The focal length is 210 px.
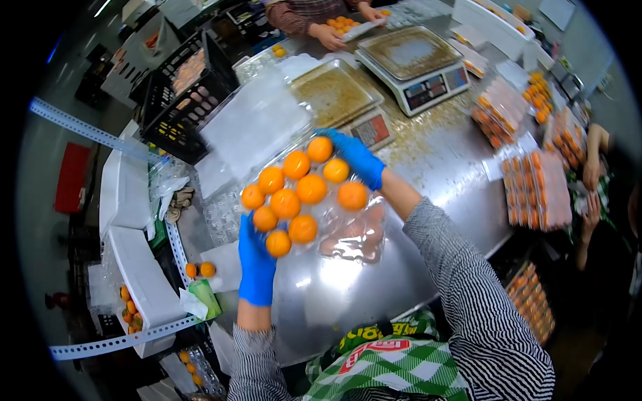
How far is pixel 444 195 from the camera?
1.729 ft

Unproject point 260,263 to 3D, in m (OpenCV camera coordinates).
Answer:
(-0.106, 0.108, 0.341)

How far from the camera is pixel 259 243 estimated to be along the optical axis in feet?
1.25

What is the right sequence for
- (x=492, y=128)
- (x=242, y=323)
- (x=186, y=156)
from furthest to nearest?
(x=186, y=156), (x=492, y=128), (x=242, y=323)

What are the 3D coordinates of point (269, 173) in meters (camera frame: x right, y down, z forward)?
(-0.097, -0.050, 0.384)

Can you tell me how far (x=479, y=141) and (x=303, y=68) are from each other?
70.7 centimetres

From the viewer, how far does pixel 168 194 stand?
27.03 inches

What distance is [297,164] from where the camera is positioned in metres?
0.38

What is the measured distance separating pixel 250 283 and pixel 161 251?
0.61 m

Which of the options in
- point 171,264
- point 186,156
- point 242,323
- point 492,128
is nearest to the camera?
point 242,323

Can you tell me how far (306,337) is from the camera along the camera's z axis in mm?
521

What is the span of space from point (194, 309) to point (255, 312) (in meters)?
0.42

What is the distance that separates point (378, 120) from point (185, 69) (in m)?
0.80

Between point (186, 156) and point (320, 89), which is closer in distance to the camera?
point (320, 89)

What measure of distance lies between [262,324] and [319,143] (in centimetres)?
34.1

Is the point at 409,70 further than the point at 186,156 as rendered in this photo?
No

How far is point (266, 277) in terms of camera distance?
34.4 centimetres

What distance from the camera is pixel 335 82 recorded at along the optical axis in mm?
565

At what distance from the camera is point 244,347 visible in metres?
0.28

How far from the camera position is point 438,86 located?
55.1cm

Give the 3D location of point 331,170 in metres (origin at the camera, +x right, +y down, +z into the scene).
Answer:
(0.018, -0.053, 0.368)

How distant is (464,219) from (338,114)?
475 millimetres

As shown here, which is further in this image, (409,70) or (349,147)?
(409,70)
